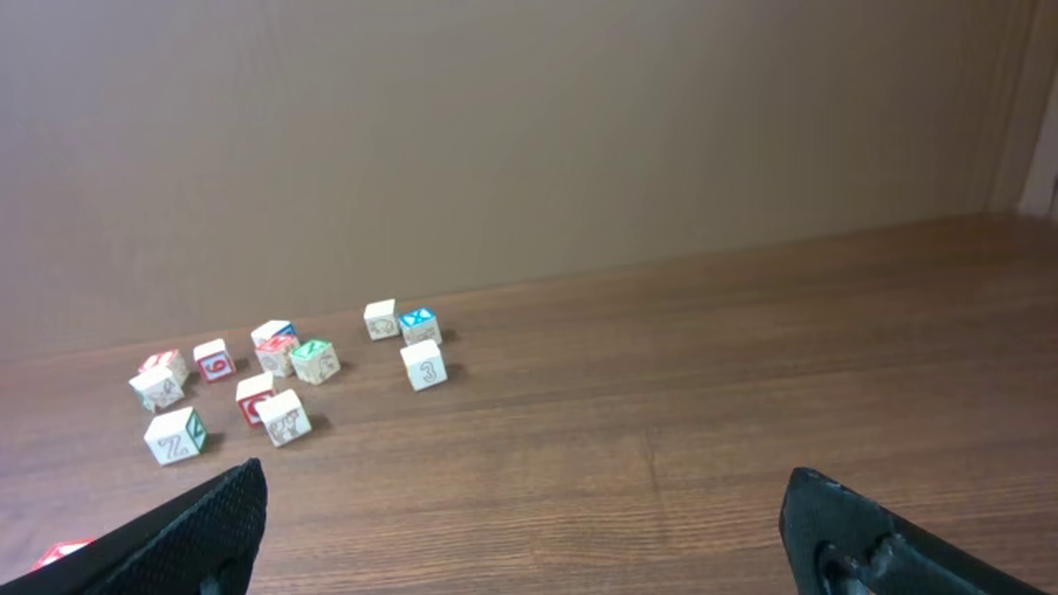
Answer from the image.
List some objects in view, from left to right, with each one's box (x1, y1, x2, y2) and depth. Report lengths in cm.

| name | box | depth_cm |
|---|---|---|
| white letter block | [129, 365, 183, 413] | 50.6 |
| white letter block | [137, 349, 188, 385] | 54.5 |
| white letter block | [144, 407, 207, 464] | 42.2 |
| white letter block | [193, 339, 235, 383] | 54.2 |
| white letter block | [235, 372, 274, 426] | 45.5 |
| white letter block | [251, 321, 296, 347] | 56.2 |
| white letter block | [256, 334, 299, 377] | 52.3 |
| white letter block | [258, 390, 312, 446] | 42.1 |
| white letter block | [291, 339, 341, 385] | 50.0 |
| white letter block | [364, 299, 400, 340] | 55.5 |
| white letter block | [400, 339, 446, 392] | 46.3 |
| white letter block | [400, 307, 441, 345] | 52.1 |

